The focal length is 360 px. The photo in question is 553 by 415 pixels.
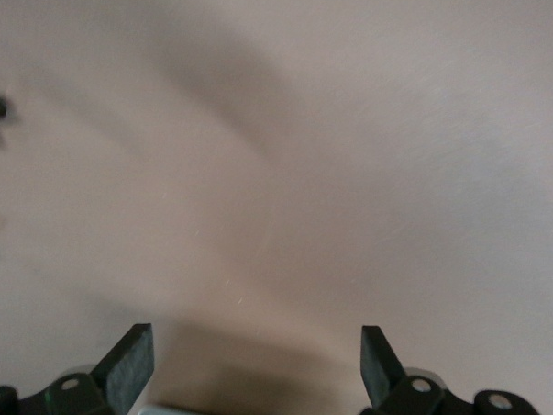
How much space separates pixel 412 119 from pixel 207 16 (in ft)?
0.489

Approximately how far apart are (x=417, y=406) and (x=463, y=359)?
337mm

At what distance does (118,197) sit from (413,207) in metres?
0.237

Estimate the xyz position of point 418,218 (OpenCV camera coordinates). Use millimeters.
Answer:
(114, 9, 284)

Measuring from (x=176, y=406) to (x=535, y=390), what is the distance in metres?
0.424

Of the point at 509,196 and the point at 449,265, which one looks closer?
the point at 509,196

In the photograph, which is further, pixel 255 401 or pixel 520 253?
pixel 255 401

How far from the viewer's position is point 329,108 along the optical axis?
0.797ft

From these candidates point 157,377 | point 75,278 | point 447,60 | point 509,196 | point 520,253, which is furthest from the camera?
point 157,377

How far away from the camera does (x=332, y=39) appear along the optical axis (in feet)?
0.724

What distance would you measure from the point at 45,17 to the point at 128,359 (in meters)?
0.219

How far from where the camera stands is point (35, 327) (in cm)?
38.2

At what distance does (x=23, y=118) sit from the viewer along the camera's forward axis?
0.260 metres

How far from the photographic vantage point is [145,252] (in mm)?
319

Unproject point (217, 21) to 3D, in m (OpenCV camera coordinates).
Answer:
(-0.036, -0.115, 0.219)

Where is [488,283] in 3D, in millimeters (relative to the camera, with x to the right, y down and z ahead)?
(190, 68, 314)

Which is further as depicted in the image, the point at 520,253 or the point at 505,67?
the point at 520,253

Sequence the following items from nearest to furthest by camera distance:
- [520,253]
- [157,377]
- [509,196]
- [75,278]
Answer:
[509,196] < [520,253] < [75,278] < [157,377]

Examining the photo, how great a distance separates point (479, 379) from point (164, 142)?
0.409m

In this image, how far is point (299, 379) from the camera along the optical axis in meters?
0.405

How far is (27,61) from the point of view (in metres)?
0.238

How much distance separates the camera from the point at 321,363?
38.7 centimetres

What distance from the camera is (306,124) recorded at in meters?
0.250
